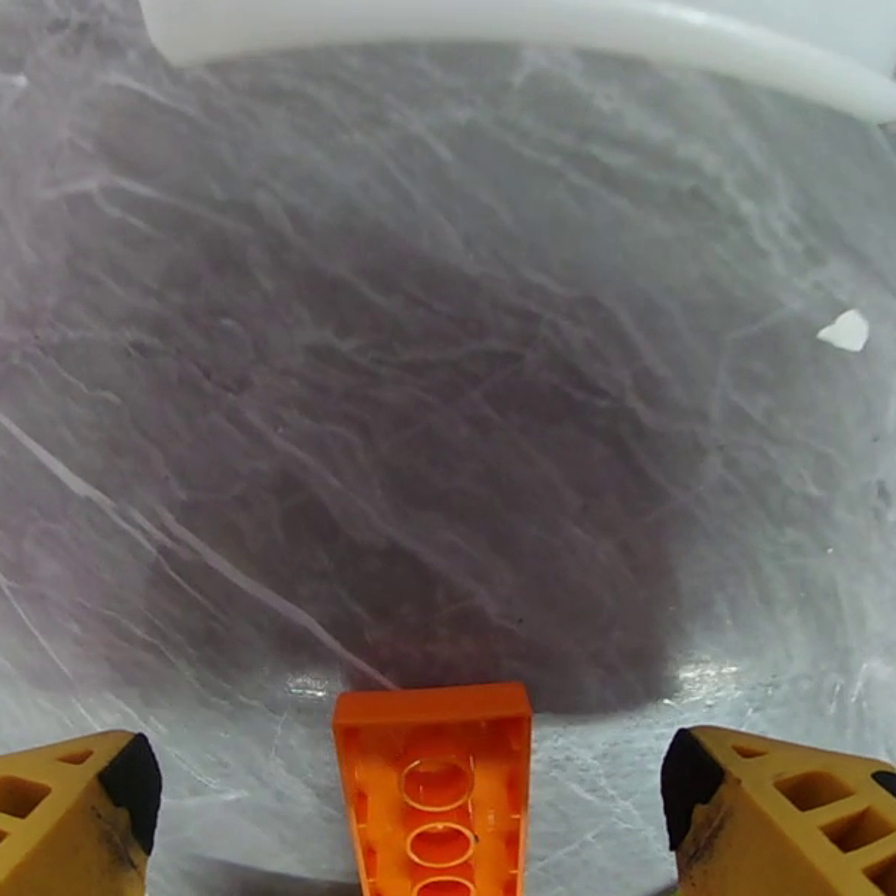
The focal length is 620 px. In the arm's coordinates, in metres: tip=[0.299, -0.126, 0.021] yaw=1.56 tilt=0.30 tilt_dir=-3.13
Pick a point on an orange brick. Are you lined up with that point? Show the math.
Orange brick: at (441, 781)
Spot straight below the gripper: (428, 762)
Gap right in the picture ~ 0.002 m
Gap up in the picture ~ -0.005 m
Picture right, in the arm's axes = (cos(yaw), sin(yaw)) = (cos(1.56), sin(1.56)) = (0.011, 1.000)
Picture up, in the arm's axes = (-sin(yaw), cos(yaw)) = (-1.000, 0.011)
Move = gap right * picture right + gap up * picture up = 0.002 * (0.011, 1.000) + (-0.005) * (-1.000, 0.011) = (0.005, 0.002) m
Target = tip + move = (0.299, -0.126) + (0.005, 0.002) = (0.304, -0.124) m
Length of the move = sqrt(0.005**2 + 0.002**2) = 0.005 m
Lined up (within 0.02 m)? 0.005 < 0.02, so yes
